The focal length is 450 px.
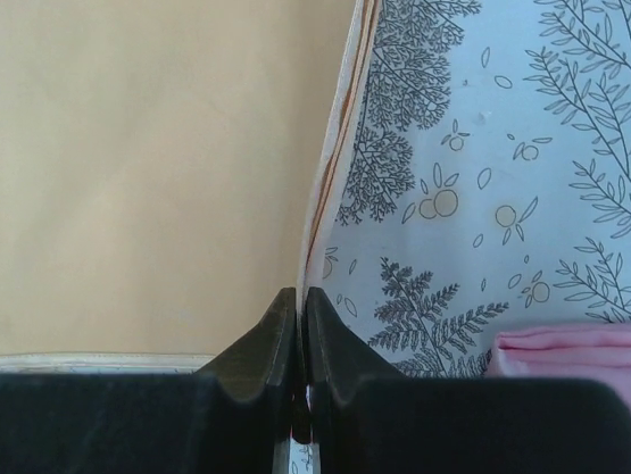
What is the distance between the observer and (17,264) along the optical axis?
23.0 cm

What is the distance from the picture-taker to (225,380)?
0.074 meters

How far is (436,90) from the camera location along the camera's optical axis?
0.185m

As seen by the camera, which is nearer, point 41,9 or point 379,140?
point 379,140

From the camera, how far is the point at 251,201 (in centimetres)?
20.2

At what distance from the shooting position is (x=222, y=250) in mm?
205

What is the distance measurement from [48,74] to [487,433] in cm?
25.9

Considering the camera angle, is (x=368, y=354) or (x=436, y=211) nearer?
(x=368, y=354)

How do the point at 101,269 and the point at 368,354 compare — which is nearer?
the point at 368,354

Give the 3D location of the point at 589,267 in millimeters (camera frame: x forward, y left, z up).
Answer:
(177, -108, -12)

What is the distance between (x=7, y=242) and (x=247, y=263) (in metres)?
0.135

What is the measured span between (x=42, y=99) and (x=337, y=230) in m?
0.165

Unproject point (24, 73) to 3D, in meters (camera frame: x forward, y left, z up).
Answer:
(0.225, 0.150, 0.084)

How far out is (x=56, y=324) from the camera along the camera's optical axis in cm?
22.9

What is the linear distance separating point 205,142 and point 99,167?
0.057 meters

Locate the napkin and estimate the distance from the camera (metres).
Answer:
(148, 157), 0.209 metres

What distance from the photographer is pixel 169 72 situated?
0.670 ft

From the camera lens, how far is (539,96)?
0.177 meters
